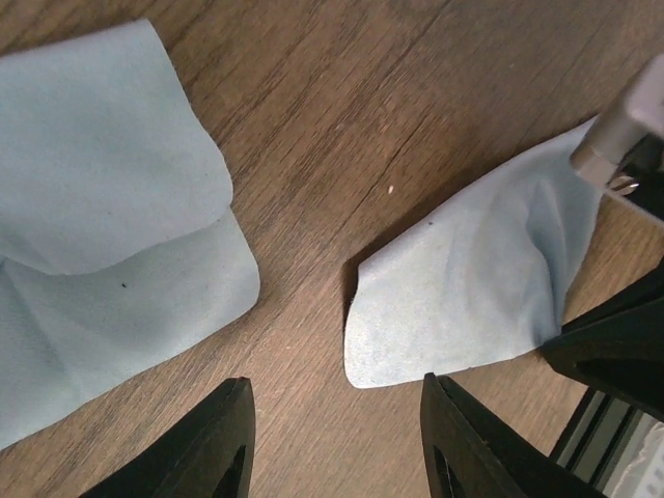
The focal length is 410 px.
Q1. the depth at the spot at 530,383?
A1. 194 mm

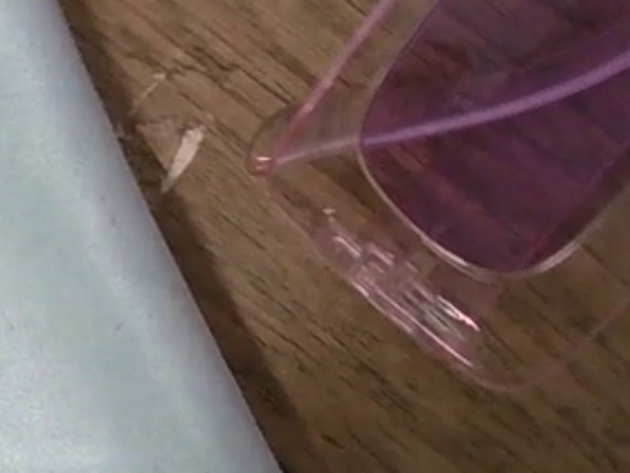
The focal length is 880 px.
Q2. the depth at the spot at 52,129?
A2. 129 mm

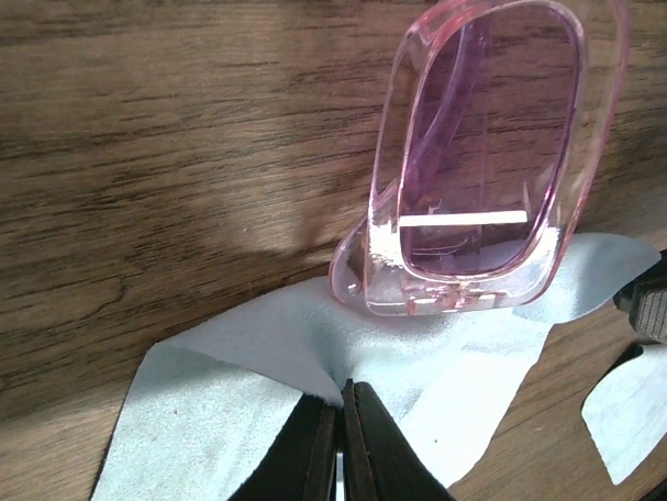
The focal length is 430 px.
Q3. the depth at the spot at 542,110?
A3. 114 mm

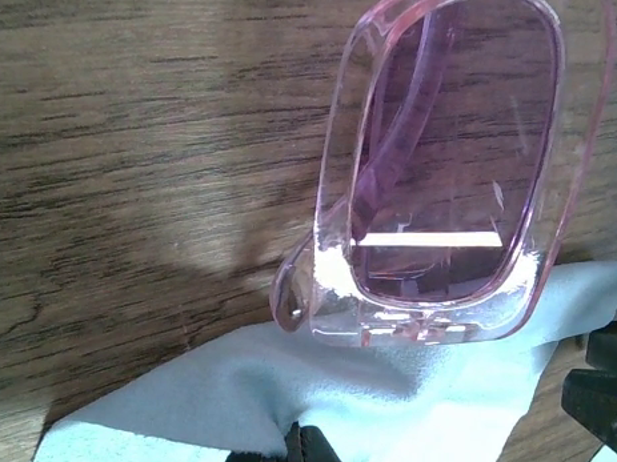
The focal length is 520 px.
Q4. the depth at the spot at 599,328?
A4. 161 mm

